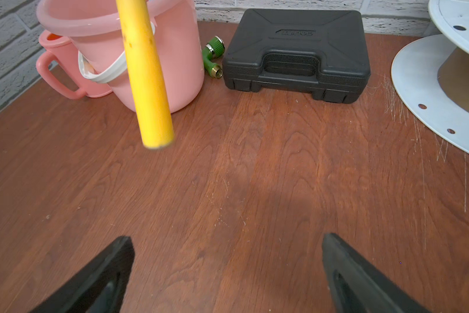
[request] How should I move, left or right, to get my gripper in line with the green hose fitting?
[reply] left
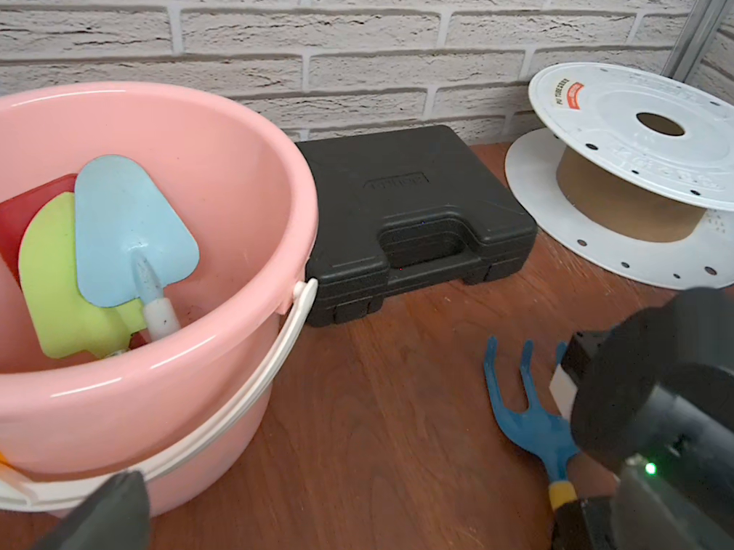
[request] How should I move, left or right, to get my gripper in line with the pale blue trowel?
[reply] left
